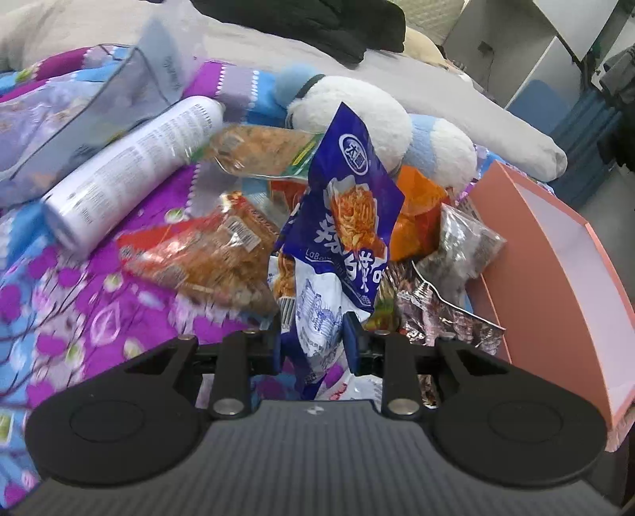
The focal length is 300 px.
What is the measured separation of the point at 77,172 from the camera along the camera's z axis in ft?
0.529

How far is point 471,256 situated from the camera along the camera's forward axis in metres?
0.259

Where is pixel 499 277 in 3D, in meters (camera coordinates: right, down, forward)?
(0.190, 0.029, 0.269)

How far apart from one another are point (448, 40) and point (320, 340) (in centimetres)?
223.2

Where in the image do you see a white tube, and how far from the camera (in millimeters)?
[131, 170], 193 millimeters

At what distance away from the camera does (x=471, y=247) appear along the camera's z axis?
259mm

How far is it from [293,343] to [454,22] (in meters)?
2.222

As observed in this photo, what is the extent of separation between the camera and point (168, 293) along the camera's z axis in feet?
0.625

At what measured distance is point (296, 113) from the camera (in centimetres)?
30.3

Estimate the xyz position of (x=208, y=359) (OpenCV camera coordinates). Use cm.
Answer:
(-3.5, 3.5, 8.8)

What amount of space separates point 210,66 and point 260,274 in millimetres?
278

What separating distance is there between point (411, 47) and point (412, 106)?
68.4cm

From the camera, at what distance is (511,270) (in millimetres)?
254

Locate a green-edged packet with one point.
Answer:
(266, 151)

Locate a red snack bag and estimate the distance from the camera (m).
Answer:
(198, 254), 0.206 m

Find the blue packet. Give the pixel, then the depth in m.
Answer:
[349,222], 0.159 m

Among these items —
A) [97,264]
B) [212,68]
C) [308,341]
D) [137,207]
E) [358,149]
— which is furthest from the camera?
[212,68]

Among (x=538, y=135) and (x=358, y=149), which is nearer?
(x=358, y=149)

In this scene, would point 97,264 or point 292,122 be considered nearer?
point 97,264

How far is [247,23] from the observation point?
0.429 meters

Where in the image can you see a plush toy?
(357, 106)

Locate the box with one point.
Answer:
(563, 254)

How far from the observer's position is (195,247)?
0.683 feet
